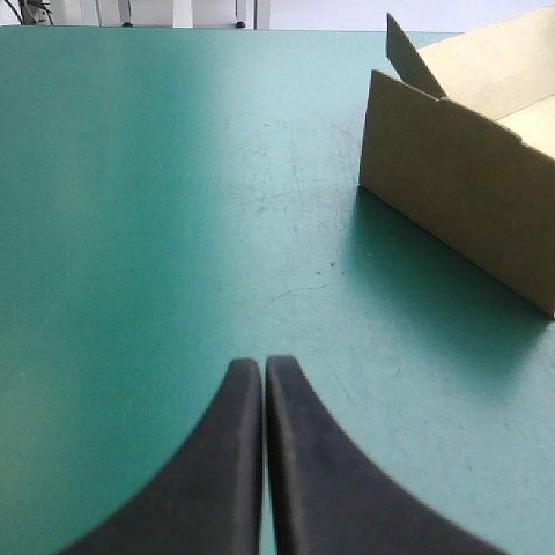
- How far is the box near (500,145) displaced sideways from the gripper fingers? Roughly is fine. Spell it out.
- six inches right
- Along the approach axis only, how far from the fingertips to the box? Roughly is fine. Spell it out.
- nine inches
